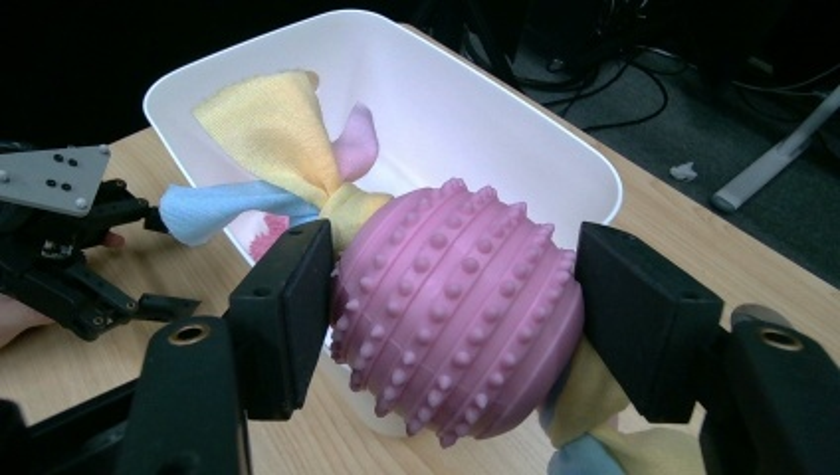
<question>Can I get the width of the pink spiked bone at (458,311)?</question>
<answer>49 millimeters</answer>
